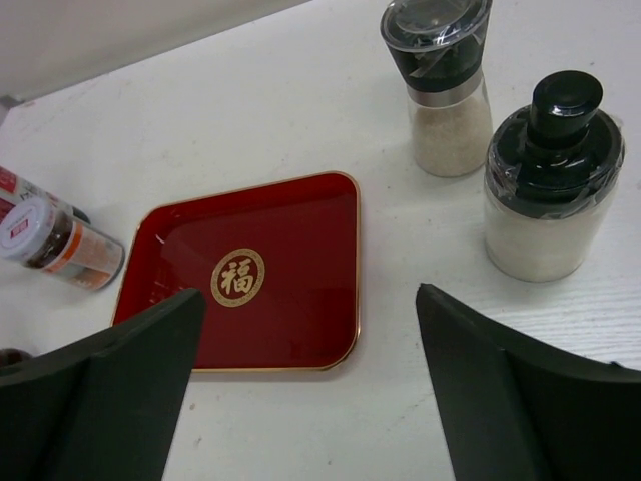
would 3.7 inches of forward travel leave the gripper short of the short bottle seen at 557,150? No.
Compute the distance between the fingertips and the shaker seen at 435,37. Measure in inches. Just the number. 6.4
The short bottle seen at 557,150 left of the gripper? No.
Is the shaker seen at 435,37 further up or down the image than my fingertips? Up.
